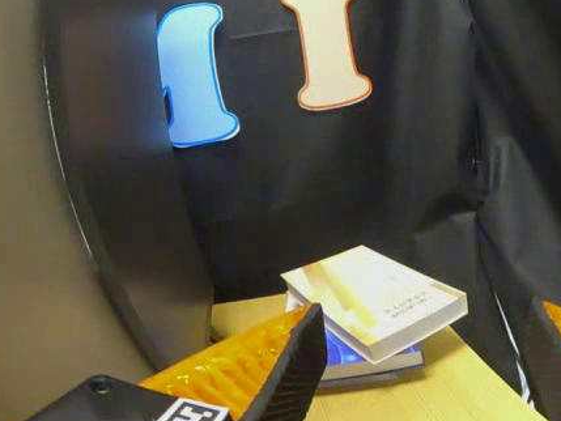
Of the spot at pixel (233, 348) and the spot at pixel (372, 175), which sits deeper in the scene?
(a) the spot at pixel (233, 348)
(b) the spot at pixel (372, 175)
(b)
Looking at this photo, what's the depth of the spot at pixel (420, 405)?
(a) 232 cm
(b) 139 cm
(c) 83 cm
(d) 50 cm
(d)
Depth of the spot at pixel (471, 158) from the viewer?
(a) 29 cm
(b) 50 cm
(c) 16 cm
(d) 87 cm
(d)
